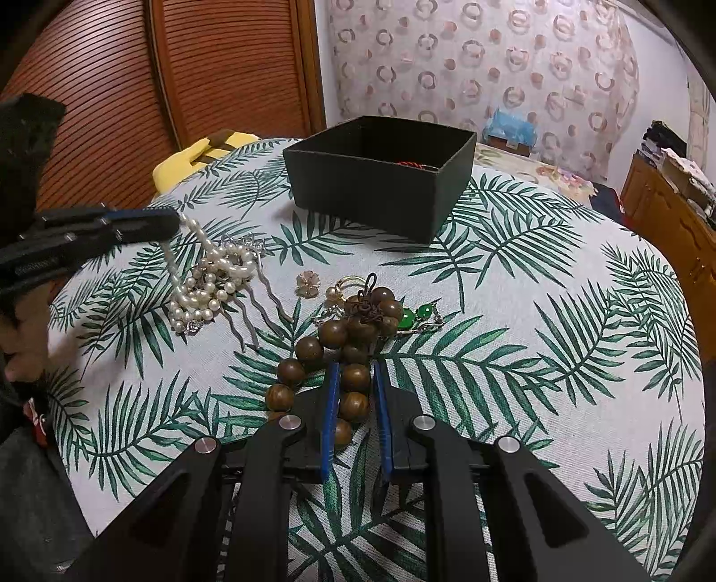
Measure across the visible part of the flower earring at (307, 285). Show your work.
Physical span ≈ 1.8 cm
Edges: (307, 298), (308, 270)
Span in pixels = √((308 - 307)² + (298 - 270)²) = 28 px
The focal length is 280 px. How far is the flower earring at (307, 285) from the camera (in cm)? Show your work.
Depth = focal length × physical span / span in pixels = 280 × 1.8 / 28 = 18.0 cm
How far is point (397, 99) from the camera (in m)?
1.662
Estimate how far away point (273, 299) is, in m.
0.165
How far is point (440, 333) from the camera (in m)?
0.142
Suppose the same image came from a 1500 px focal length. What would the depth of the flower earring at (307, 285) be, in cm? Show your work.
Depth = focal length × physical span / span in pixels = 1500 × 1.8 / 28 = 96.4 cm
